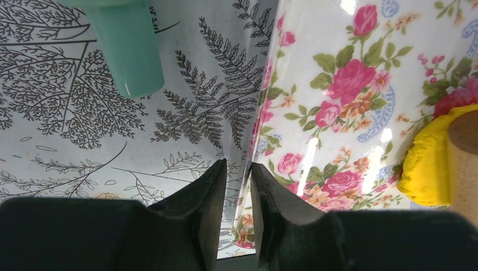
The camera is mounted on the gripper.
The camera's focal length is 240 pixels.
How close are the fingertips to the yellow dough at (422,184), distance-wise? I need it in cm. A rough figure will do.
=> 14 centimeters
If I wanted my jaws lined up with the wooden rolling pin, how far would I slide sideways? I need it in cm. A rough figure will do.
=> right 13 centimeters
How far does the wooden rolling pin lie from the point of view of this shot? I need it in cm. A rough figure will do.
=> 14 centimeters
